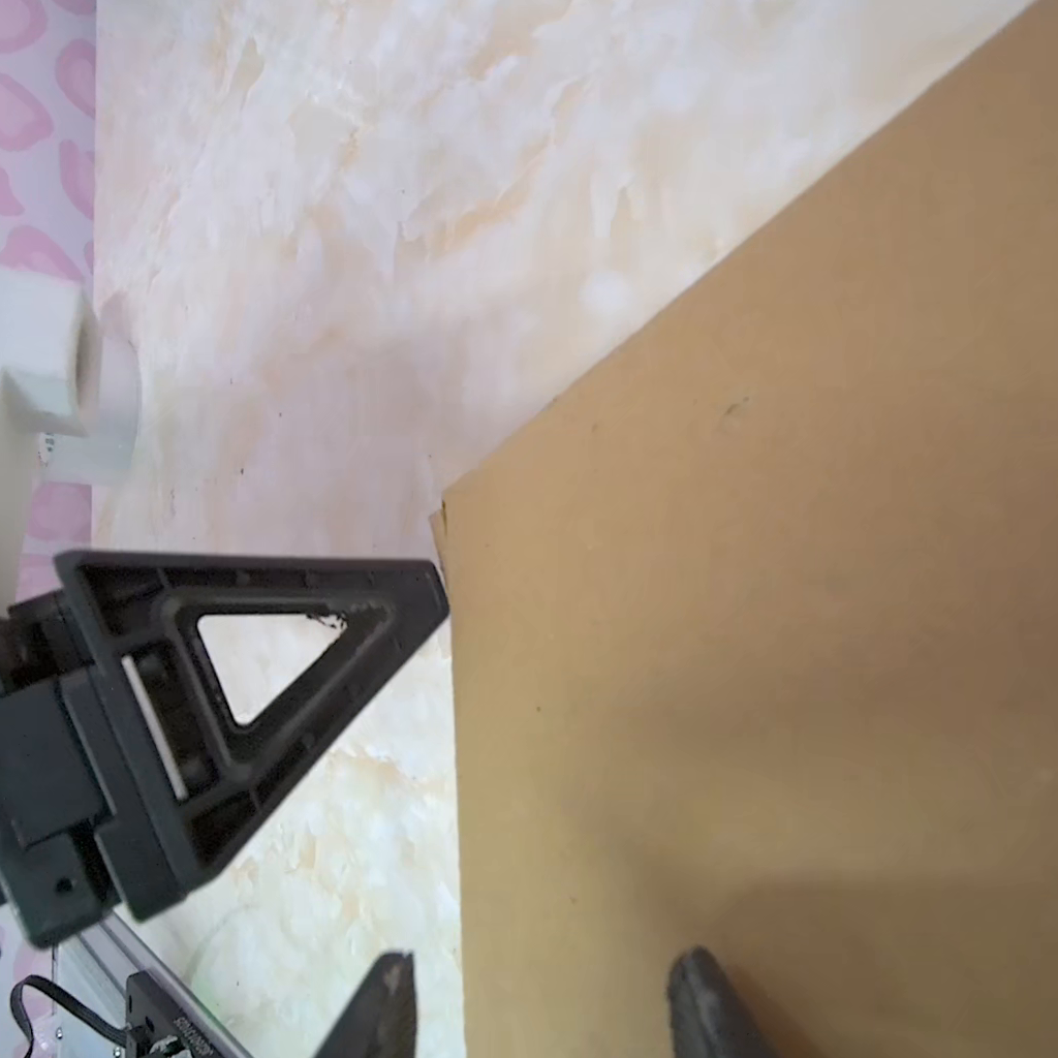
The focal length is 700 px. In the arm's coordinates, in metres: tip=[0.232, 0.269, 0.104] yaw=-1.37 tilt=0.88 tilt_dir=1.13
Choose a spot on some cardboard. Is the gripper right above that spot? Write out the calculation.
Cardboard: pixel (995, 590)
Where the gripper would land: (673, 909)
Offset right in the image ≈ 0.047 m
Offset up in the image ≈ 0.051 m
Image right, in the arm's axes = (cos(yaw), sin(yaw)) = (cos(-1.37), sin(-1.37)) = (0.199, -0.980)
Image up, in the arm's axes = (-sin(yaw), cos(yaw)) = (0.980, 0.199)
Move = offset right × image right + offset up × image up = 0.047 × (0.199, -0.980) + 0.051 × (0.980, 0.199) = (0.059, -0.036) m
Goal = tip + move = (0.232, 0.269) + (0.059, -0.036) = (0.291, 0.233) m
Length of the move = √(0.059² + (-0.036)²) = 0.069 m
Lined up (within 0.02 m)? 0.069 ≥ 0.02, so no
